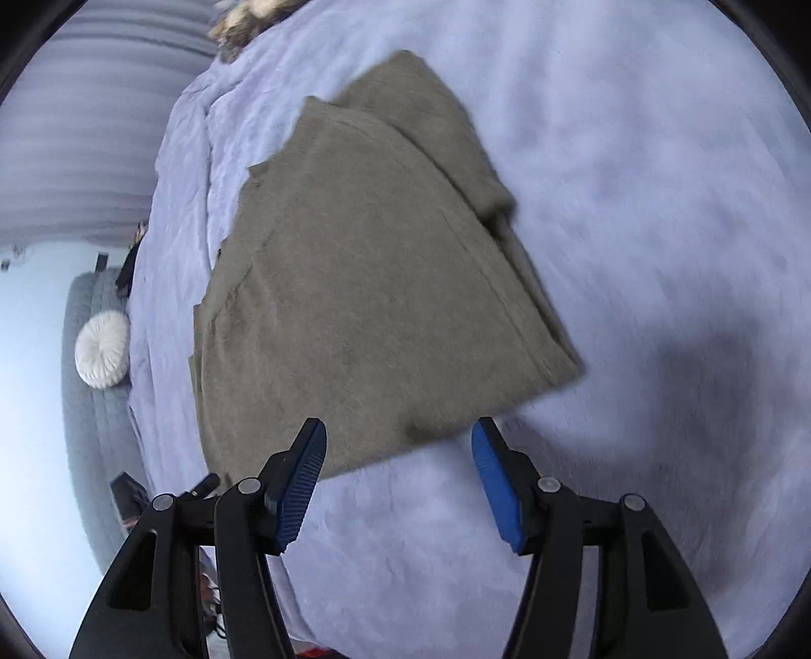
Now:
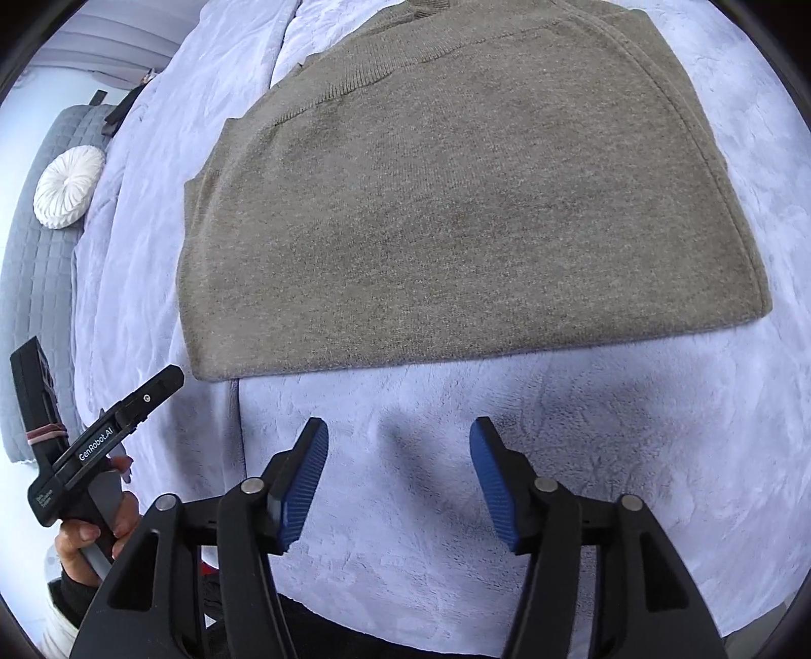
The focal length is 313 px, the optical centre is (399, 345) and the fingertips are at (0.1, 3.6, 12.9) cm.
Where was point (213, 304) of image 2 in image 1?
[221, 451]
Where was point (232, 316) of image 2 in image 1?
[234, 457]
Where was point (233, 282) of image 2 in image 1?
[228, 435]
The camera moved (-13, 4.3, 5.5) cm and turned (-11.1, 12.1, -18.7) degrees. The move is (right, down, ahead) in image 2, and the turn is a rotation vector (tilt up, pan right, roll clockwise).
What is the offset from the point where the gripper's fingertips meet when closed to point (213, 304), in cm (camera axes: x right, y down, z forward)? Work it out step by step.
Match in image 1: (221, 451)
Lens distortion: too large to triangulate
Depth by eye ≈ 24.5 cm
Right of the camera ≈ -16.8 cm
Down from the camera ≈ -3.7 cm
From the fingertips = (right, down, depth) − fingertips = (-16.8, -3.7, 24.5) − (0.1, 3.6, 12.9) = (-16.9, -7.3, 11.6) cm
Between the fingers? no
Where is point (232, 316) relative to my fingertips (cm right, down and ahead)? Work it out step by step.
Match in image 1: (234, 457)
Lens distortion: too large to triangulate
Depth by eye ≈ 23.3 cm
Right of the camera ≈ -13.9 cm
Down from the camera ≈ -2.4 cm
From the fingertips = (right, down, depth) − fingertips = (-13.9, -2.4, 23.3) − (0.1, 3.6, 12.9) = (-14.0, -6.0, 10.4) cm
Between the fingers? no
